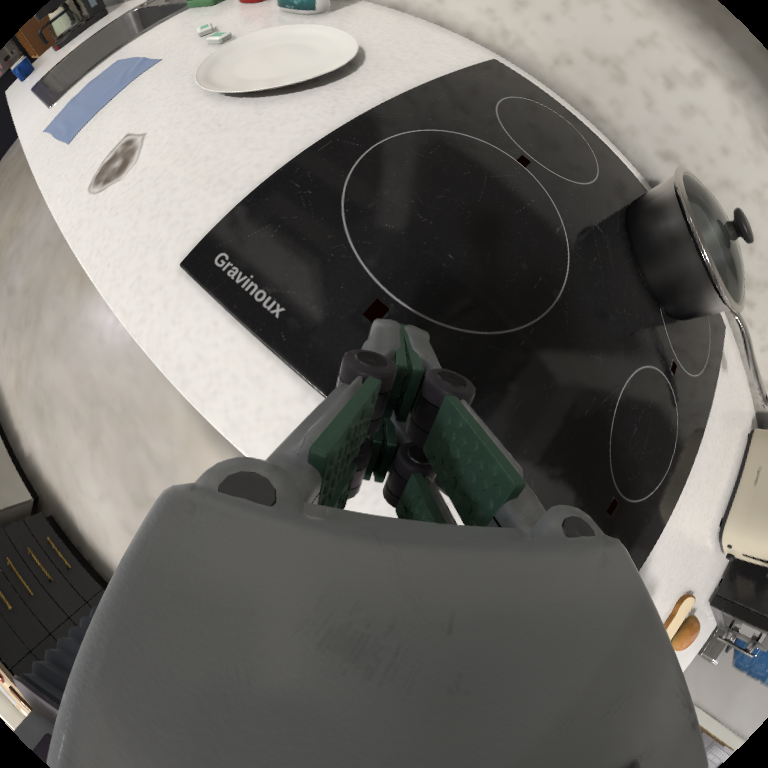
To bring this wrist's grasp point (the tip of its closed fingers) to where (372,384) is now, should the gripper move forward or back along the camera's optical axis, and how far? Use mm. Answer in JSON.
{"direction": "back", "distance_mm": 53}

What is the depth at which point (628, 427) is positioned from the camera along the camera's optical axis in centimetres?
23.8

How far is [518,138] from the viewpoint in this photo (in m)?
0.23

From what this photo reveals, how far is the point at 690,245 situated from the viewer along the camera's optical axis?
16.8 centimetres

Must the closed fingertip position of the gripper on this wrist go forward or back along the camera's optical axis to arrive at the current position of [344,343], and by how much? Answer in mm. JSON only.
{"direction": "forward", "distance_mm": 75}

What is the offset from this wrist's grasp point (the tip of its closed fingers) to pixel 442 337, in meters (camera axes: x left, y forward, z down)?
(-0.040, 0.084, -0.036)

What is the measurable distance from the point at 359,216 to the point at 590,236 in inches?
9.24

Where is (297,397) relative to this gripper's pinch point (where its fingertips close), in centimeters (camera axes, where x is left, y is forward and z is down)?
(6.1, 7.6, 0.7)

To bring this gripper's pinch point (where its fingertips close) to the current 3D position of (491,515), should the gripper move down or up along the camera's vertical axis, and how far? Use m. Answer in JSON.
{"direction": "down", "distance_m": 0.026}

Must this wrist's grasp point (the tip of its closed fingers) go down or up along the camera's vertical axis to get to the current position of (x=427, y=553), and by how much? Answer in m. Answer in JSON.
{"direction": "down", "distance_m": 0.019}

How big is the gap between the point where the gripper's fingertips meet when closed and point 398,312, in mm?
97

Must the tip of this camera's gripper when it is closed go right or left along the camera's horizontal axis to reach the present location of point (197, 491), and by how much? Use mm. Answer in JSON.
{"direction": "left", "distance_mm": 25}

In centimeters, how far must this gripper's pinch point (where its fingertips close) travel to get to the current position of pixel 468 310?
12.1

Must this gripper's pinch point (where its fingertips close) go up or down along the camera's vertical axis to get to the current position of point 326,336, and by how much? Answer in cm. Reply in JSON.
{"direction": "up", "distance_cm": 3.5}

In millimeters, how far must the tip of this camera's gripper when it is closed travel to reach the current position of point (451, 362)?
98

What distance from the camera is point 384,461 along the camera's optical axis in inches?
4.28

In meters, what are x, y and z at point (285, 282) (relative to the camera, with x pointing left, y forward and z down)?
(0.069, 0.200, -0.071)

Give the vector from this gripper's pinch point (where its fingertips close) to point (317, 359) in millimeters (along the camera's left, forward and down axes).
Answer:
(46, 72, -19)

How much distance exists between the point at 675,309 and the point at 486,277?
258 millimetres

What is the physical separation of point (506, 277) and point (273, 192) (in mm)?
199
